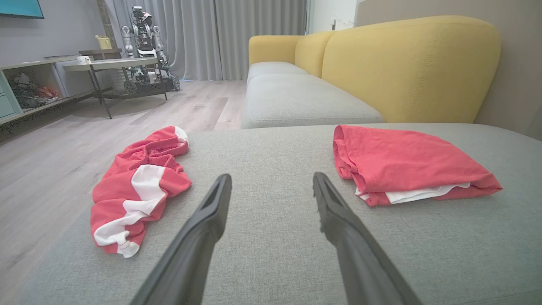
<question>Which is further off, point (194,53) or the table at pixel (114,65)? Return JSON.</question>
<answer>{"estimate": "point (194,53)"}</answer>
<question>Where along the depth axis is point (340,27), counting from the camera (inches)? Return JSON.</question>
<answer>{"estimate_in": 80.6}</answer>
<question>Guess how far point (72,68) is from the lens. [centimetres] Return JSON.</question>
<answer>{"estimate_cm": 164.5}</answer>
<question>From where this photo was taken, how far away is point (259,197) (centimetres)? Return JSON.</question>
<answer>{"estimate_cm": 31.1}</answer>
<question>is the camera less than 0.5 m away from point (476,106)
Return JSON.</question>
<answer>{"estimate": false}</answer>
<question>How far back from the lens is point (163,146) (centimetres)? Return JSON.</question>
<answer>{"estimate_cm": 42.3}</answer>
